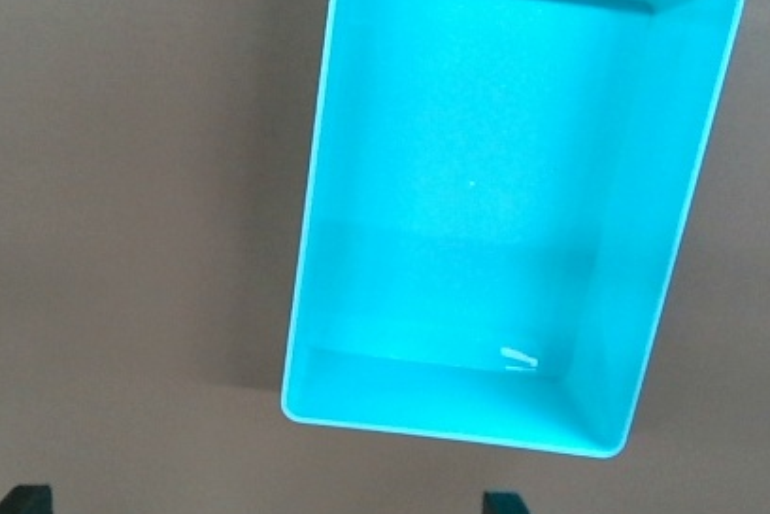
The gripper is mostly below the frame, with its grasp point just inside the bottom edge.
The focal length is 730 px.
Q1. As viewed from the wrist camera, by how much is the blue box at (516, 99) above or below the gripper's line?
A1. 11.9cm up

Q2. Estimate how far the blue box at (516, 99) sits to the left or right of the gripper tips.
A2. 15.9cm to the right

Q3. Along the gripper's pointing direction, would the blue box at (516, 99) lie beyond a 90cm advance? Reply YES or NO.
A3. NO

